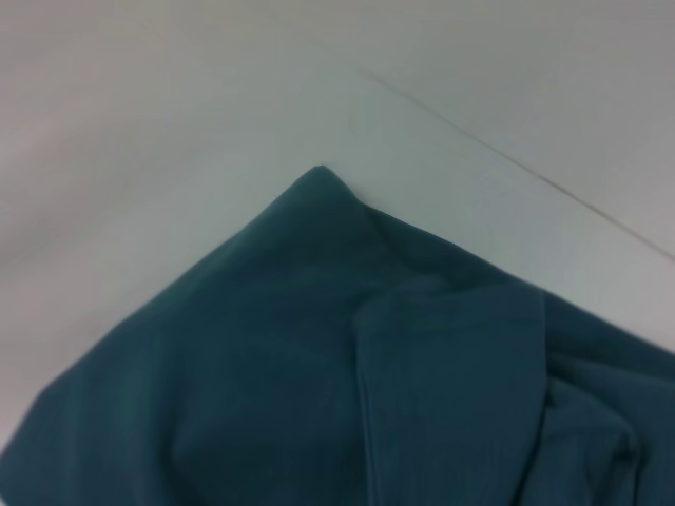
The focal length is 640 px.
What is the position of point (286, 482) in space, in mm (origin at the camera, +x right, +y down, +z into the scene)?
(-27, 108, 305)

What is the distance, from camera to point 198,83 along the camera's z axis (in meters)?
0.483

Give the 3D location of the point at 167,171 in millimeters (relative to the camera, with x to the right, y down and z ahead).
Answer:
(-118, -56, 429)

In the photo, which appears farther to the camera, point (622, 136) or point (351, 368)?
point (622, 136)

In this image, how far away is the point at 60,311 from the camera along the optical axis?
0.370 m

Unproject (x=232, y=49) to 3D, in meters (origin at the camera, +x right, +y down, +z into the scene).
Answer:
(-0.088, -0.163, 0.506)

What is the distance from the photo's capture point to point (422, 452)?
30.1cm

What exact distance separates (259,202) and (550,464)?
223mm

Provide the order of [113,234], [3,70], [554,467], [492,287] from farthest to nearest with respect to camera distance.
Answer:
[3,70] → [113,234] → [492,287] → [554,467]

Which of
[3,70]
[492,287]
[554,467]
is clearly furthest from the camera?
[3,70]

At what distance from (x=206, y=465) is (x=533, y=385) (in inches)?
6.40

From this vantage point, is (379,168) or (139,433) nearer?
(139,433)

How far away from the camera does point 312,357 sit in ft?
1.089

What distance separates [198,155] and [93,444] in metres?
0.202

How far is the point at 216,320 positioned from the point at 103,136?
0.632ft

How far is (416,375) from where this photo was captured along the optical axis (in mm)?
323

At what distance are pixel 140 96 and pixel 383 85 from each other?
182mm

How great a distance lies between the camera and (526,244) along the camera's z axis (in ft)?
1.203

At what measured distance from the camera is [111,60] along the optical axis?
1.690 ft

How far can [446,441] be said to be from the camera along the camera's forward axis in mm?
303

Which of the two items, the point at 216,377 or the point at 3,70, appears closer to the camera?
the point at 216,377

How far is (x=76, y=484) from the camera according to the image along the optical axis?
30.3 cm

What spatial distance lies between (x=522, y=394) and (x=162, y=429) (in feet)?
0.577
